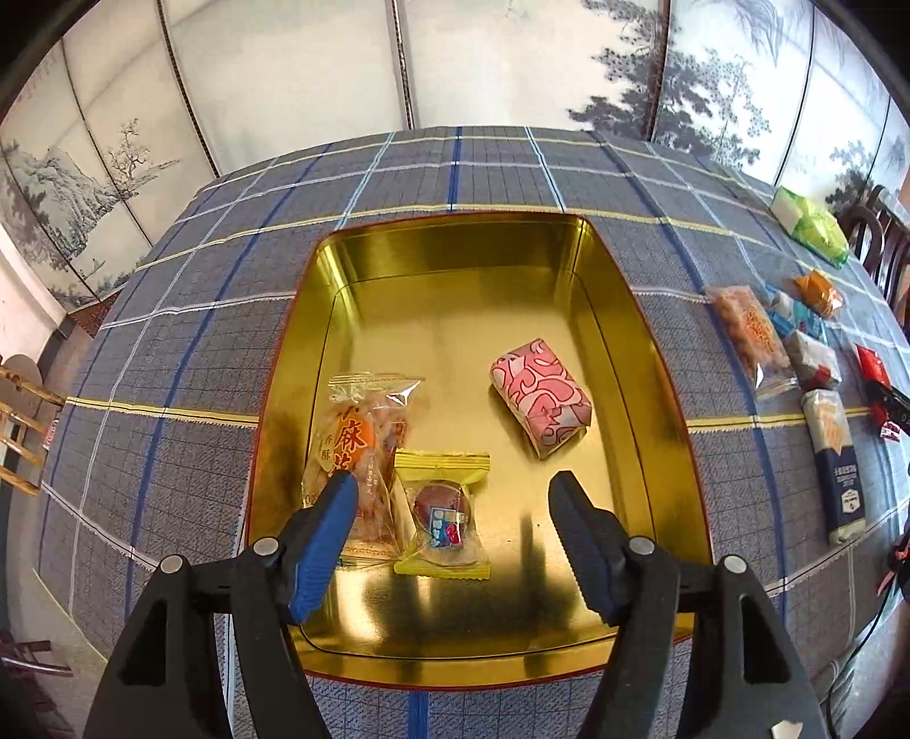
Q: Which border of the frame, left or right, lies nearest the orange-wrapped snack at (750, 329)?
A: right
Q: If the pink sweet were packed so it is in the same image column as the orange-wrapped snack at (750, 329), would that mean pushing it right?
A: yes
